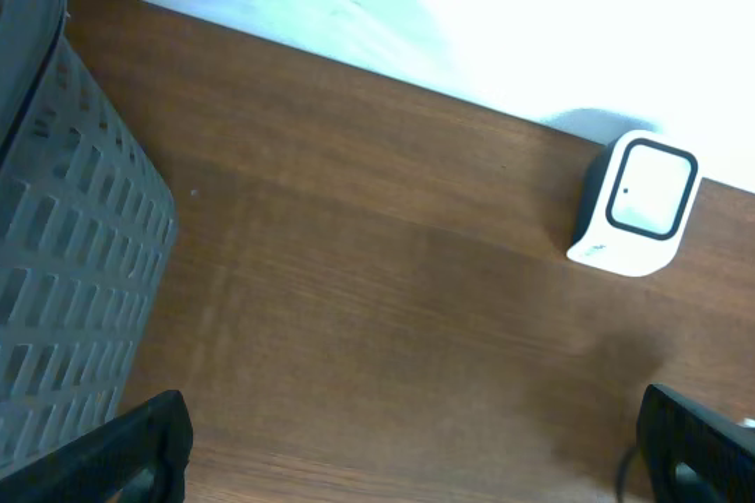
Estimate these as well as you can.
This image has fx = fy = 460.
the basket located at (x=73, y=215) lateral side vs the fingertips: Left.
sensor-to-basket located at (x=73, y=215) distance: 25.0cm.
